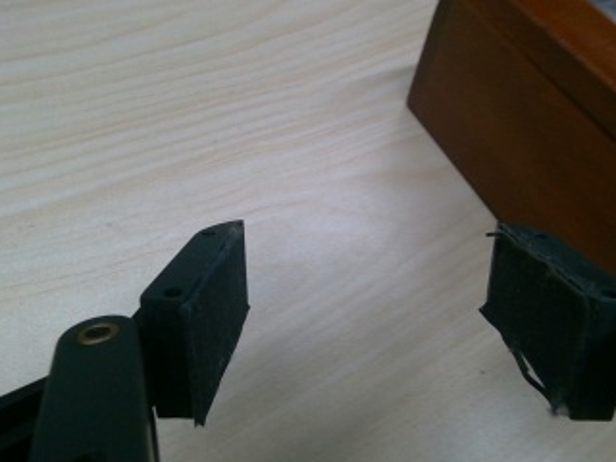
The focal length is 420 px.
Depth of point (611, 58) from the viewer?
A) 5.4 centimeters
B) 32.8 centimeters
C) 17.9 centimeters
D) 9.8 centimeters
D) 9.8 centimeters
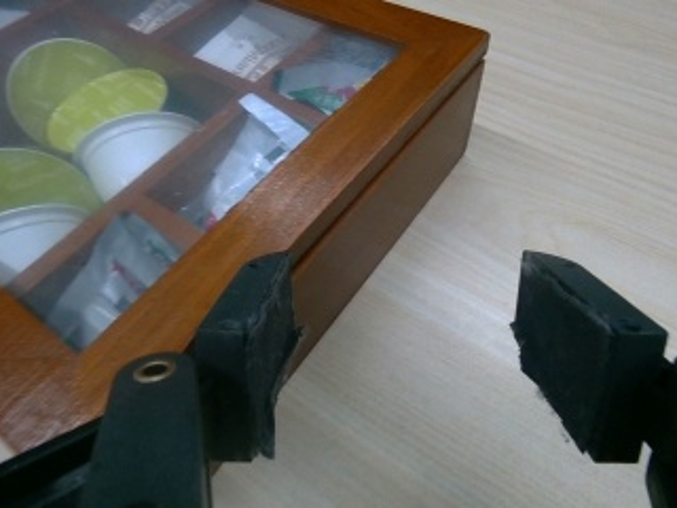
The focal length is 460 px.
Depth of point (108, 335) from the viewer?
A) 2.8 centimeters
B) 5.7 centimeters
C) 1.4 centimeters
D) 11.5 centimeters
D) 11.5 centimeters
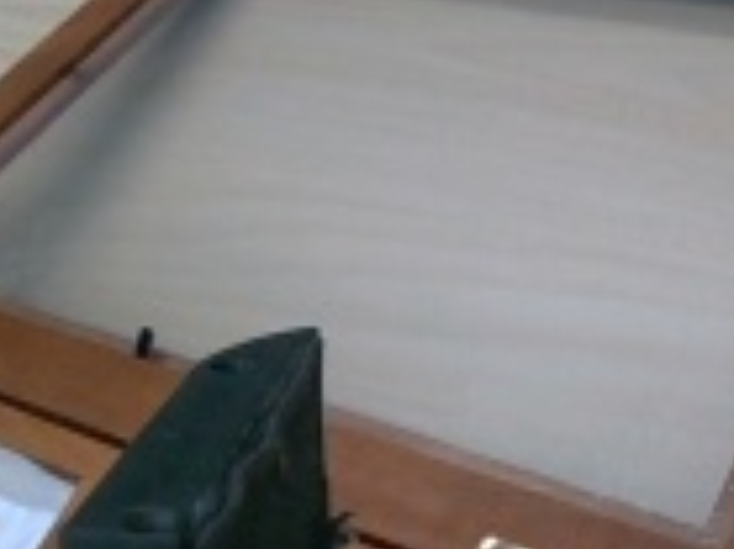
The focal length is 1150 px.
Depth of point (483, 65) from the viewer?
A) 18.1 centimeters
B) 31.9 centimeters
B) 31.9 centimeters
